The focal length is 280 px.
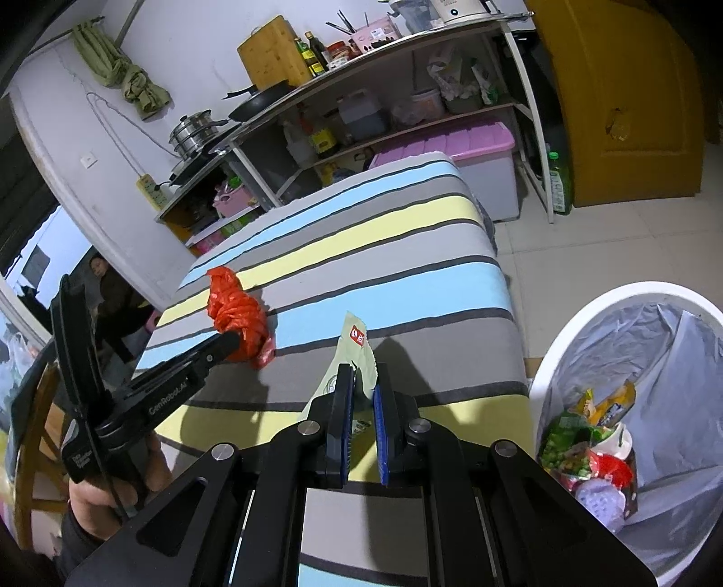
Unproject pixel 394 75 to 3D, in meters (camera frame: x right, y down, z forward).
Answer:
(0.150, -0.971, 0.882)

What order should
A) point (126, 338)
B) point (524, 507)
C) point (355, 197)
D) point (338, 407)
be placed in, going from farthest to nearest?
point (126, 338)
point (355, 197)
point (338, 407)
point (524, 507)

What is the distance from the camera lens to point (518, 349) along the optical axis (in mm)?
143

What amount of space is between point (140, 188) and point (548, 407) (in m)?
1.717

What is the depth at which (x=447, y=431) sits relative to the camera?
7.5 centimetres

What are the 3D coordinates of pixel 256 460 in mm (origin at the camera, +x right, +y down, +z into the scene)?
(-30, 45, 67)

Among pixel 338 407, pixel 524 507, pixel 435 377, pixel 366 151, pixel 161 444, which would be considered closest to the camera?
pixel 524 507

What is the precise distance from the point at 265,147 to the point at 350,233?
1032 millimetres

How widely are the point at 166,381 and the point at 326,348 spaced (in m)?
0.118

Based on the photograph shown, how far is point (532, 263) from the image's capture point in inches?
29.71

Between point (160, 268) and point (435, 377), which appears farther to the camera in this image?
point (160, 268)

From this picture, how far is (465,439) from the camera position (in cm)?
12.1

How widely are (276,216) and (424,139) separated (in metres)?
0.780

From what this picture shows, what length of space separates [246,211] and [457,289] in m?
1.101

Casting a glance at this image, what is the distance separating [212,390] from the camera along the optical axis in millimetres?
244

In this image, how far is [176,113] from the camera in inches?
44.33

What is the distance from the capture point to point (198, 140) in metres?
0.971

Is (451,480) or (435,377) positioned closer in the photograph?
(451,480)

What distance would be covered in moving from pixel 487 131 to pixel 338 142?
65.5cm

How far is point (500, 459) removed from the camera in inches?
2.41

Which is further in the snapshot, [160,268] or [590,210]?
[160,268]

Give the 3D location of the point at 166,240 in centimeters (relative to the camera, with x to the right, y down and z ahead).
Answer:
(-107.0, -35.1, 124.8)

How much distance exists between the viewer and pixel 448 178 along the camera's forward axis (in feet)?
0.942
